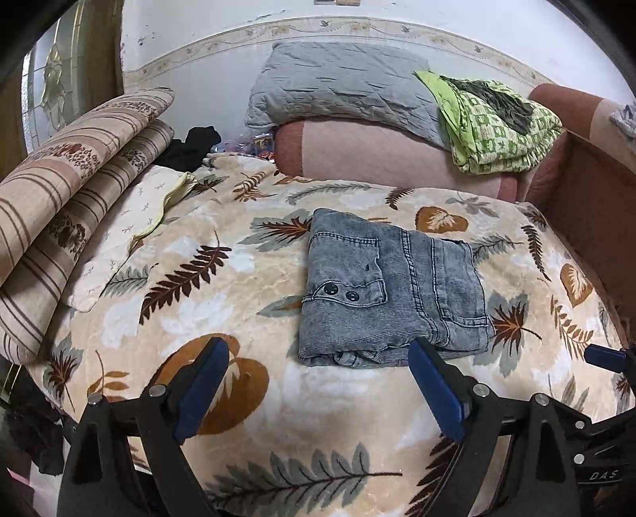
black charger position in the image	not found
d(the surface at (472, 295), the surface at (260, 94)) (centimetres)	70.3
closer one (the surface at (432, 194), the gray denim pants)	gray denim pants
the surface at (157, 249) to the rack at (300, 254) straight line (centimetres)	can't see any rack
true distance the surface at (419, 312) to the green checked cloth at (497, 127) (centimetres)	60.6
